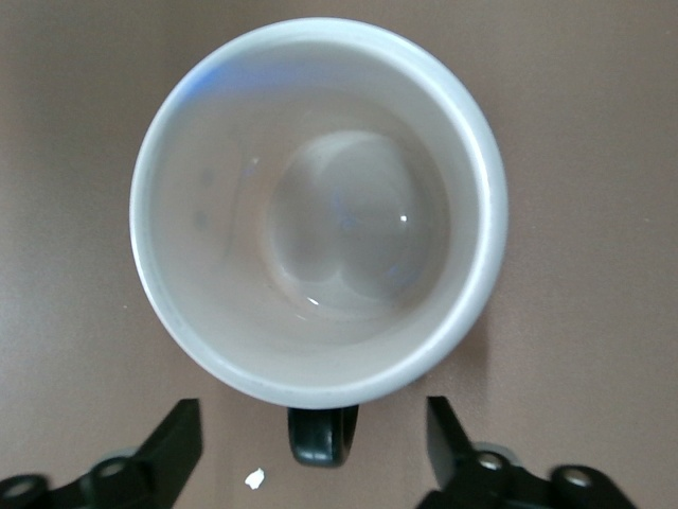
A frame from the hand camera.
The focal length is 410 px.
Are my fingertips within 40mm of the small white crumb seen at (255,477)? No.
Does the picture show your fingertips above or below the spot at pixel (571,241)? Below.
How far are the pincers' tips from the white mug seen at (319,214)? 81mm.
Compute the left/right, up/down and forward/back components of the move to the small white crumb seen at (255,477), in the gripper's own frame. Left: 30mm, then down: 49mm, then forward: 26mm.
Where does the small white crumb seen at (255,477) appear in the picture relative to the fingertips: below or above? Below.
